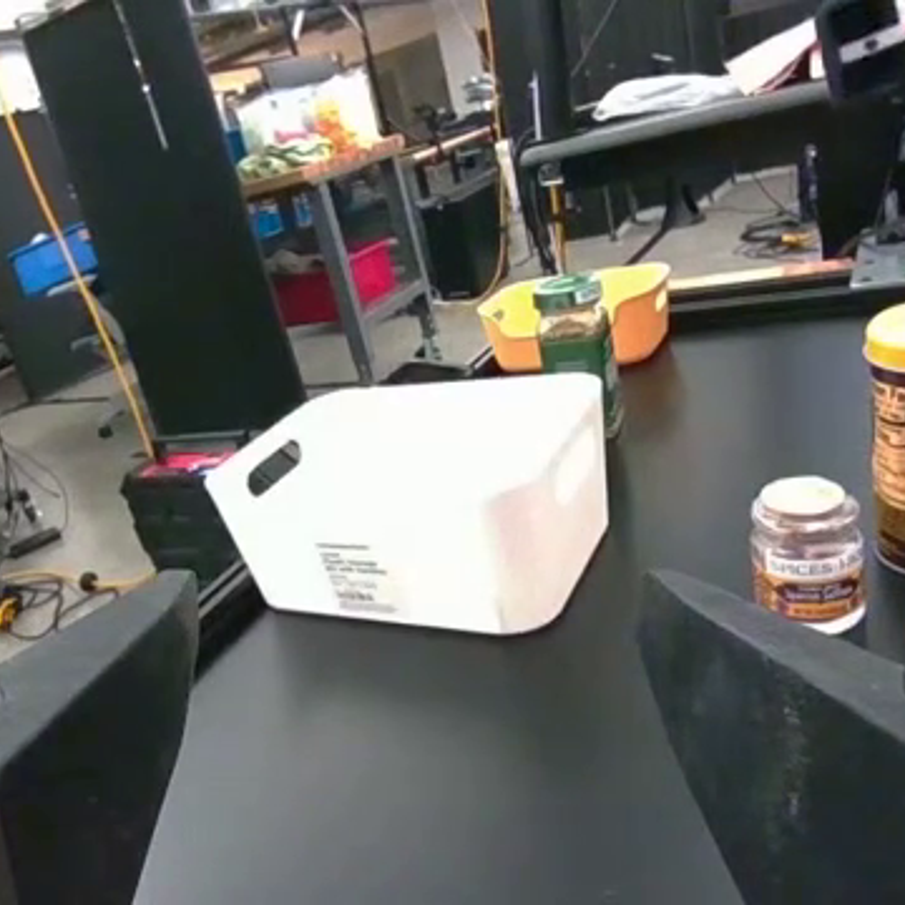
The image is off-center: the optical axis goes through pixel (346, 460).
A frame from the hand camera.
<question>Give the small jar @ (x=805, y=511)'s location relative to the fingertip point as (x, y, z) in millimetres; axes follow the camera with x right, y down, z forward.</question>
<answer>[168, 1, 205]</answer>
